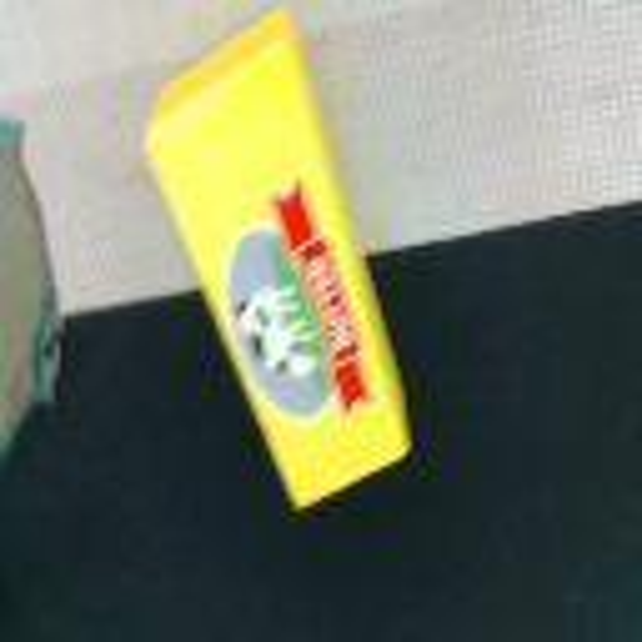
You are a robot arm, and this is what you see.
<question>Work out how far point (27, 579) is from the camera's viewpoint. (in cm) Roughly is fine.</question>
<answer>Close to 19 cm.</answer>
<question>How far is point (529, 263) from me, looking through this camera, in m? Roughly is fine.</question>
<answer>I'd estimate 0.16 m.</answer>
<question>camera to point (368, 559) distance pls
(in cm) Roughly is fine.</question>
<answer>That's 19 cm.</answer>
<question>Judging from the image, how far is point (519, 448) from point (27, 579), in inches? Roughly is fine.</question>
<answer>Close to 6 in.</answer>
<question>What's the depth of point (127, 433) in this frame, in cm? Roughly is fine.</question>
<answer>Looks like 17 cm.</answer>
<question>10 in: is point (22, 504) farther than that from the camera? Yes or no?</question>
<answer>no</answer>
